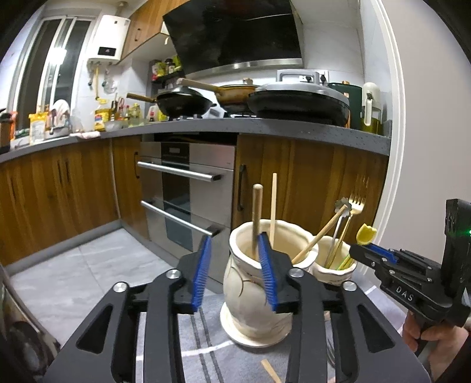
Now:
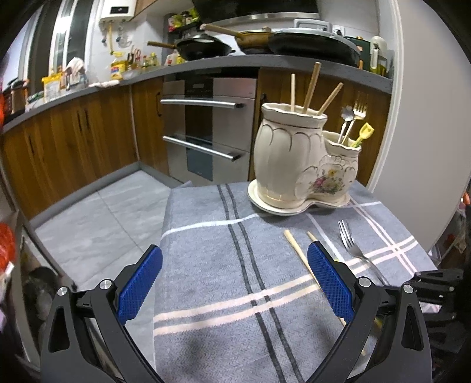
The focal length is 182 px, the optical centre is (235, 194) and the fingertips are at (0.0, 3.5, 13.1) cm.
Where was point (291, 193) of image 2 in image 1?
[268, 331]
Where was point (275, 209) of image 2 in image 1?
[250, 342]
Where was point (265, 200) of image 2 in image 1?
[239, 329]
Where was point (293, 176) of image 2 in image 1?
[269, 323]
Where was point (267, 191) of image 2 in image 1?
[241, 323]
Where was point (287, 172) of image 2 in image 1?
[262, 319]
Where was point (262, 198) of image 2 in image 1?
[236, 326]
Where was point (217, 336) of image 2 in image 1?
out of view
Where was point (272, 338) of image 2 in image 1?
out of view
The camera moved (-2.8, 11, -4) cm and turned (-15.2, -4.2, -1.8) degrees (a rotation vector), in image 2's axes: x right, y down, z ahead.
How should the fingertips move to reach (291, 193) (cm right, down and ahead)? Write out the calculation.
Match in image 1: (268, 331)
Lens distortion: too large to triangulate
Depth by eye: about 23.1 cm
Right of the camera: about 7.4 cm
Down from the camera: about -0.2 cm
Offset = (right, down, depth) - fingertips = (7.4, -0.2, 23.1) - (0.0, 3.5, 13.1) = (7.4, -3.7, 10.0) cm
Is that point where the fingertips would close? no
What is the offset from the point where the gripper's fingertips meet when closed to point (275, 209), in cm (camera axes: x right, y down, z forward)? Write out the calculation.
Match in image 1: (250, 342)
Lens distortion: too large to triangulate
Depth by eye: about 24.7 cm
Right of the camera = (x - centre x) * depth / focal length = (275 - 235) * 24.7 / 182 = 5.4 cm
Down from the camera = (y - centre y) * depth / focal length = (209 - 194) * 24.7 / 182 = 2.0 cm
Offset = (right, down, depth) - fingertips = (5.4, 2.0, 24.7) - (0.0, 3.5, 13.1) = (5.4, -1.5, 11.6) cm
Is that point where the fingertips would close? no
